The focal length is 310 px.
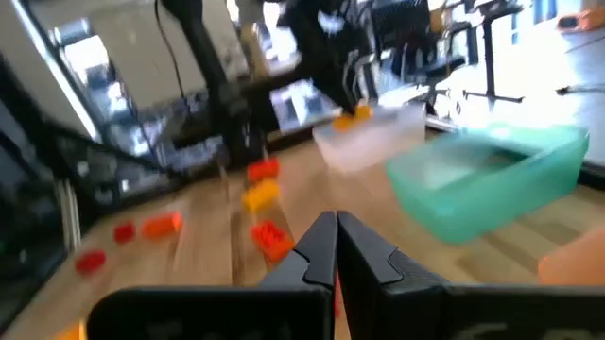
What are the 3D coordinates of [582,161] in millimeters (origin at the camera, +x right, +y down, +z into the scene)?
(289, -10, 320)

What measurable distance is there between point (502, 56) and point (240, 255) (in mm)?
4229

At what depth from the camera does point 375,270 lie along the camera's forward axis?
0.065m

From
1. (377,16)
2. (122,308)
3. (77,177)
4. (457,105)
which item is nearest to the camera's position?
(122,308)

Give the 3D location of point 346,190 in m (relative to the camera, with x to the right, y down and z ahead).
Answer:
(0.060, 0.031, 0.493)

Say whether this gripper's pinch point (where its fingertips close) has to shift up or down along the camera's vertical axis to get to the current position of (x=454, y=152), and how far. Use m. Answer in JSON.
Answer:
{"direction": "up", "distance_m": 0.044}

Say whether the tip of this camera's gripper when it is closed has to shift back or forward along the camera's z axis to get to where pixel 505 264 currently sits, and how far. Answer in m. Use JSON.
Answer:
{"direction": "forward", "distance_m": 0.170}

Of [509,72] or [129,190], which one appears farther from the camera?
[509,72]

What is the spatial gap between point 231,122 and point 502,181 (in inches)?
21.40

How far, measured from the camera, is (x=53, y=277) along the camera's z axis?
1.690 ft

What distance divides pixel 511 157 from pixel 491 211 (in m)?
0.156

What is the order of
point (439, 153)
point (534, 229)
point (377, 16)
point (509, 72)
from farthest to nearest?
1. point (509, 72)
2. point (377, 16)
3. point (439, 153)
4. point (534, 229)

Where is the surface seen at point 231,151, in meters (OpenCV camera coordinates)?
(-0.184, -0.045, 0.726)

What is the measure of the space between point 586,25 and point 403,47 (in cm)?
314.4

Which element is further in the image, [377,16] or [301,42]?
[377,16]

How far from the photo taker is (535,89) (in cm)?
305.9

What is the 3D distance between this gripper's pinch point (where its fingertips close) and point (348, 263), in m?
0.027

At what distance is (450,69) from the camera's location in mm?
3318

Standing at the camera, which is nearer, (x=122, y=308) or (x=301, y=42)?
(x=122, y=308)

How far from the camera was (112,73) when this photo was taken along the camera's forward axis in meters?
2.507

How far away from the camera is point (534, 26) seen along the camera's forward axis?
148.36 inches

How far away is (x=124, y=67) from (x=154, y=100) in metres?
0.339

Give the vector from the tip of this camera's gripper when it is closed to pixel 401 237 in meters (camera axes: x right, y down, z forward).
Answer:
(0.096, 0.059, 0.246)

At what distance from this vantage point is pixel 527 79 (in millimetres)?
3300

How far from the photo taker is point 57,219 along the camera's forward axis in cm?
70.8

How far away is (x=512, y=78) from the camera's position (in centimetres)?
343.8

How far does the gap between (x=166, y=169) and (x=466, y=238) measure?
63.5 centimetres
